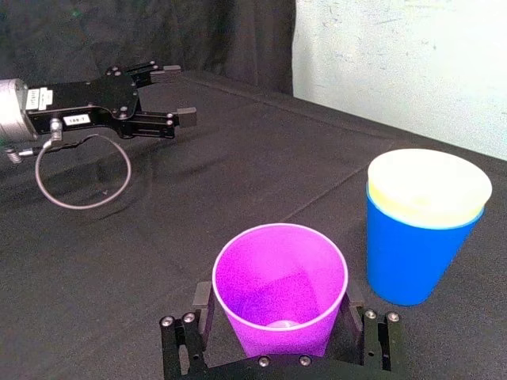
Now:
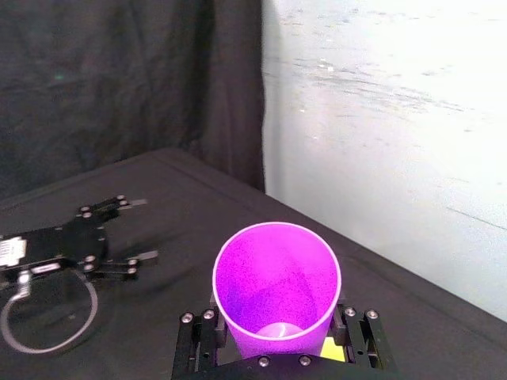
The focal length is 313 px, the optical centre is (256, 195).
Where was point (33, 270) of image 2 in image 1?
[64, 120]
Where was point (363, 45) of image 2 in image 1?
out of view
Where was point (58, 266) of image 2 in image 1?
[89, 119]
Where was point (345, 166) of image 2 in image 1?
[383, 83]
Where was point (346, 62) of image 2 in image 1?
out of view
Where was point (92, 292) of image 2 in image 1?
[126, 157]
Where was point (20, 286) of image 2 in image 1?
[53, 132]
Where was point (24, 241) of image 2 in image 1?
[52, 91]
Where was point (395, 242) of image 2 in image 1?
hidden
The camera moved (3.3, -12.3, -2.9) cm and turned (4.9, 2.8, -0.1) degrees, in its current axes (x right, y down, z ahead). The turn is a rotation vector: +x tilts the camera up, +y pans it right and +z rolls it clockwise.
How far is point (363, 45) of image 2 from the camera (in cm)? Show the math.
Match in image 1: out of view, so can't triangulate
Estimated depth: about 61.4 cm
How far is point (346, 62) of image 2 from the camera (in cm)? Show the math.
Match in image 1: out of view, so can't triangulate
Estimated depth: about 65.6 cm
